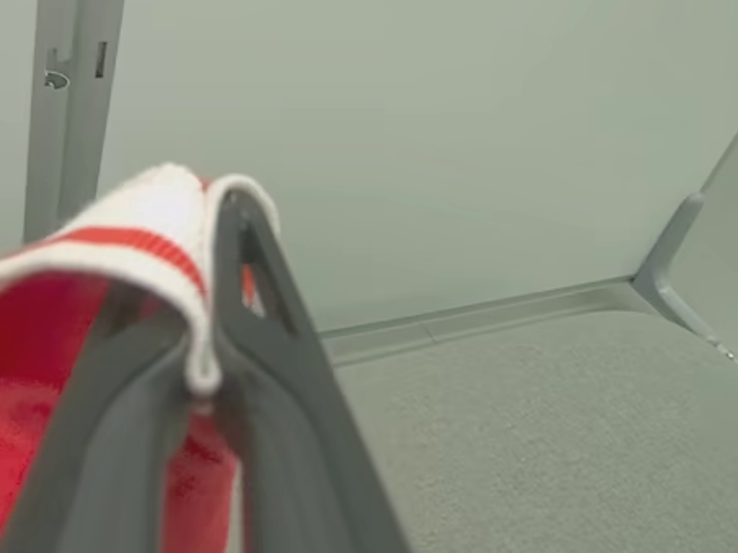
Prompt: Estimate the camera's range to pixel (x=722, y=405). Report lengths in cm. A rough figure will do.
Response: About 74 cm.

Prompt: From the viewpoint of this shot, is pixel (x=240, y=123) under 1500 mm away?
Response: Yes.

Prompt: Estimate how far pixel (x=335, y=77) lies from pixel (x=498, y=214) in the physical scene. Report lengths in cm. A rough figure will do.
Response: About 38 cm.

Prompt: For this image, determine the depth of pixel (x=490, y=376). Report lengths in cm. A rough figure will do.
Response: About 67 cm.

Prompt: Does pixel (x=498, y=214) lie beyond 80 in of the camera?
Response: No.

